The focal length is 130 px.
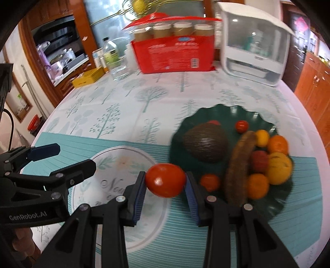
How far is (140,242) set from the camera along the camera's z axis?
0.460 feet

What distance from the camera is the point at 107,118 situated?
0.31 m

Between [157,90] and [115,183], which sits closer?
[115,183]

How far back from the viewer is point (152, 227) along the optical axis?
15.4 cm

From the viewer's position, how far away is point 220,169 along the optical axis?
0.606 feet

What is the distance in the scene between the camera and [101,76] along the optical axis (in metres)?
0.53

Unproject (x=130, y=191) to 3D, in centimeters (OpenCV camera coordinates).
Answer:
(-2.5, 3.7, 8.6)

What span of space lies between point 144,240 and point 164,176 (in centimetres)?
12.6

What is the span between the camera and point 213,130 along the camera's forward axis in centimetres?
16.9

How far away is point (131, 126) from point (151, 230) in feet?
0.71

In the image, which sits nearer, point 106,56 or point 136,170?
point 136,170

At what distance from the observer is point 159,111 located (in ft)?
0.96

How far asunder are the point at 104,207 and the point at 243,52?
48.3 centimetres

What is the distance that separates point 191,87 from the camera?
1.124 feet

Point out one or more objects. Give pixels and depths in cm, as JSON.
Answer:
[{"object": "tomato", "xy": [165, 180], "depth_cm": 10.1}, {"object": "big brown fruit", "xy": [204, 142], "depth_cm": 16.6}, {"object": "dark green plate", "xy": [218, 115], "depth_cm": 24.0}]

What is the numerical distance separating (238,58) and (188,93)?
0.23 metres

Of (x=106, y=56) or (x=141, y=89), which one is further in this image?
(x=106, y=56)

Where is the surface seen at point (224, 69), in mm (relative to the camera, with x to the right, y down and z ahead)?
(218, -266, 372)
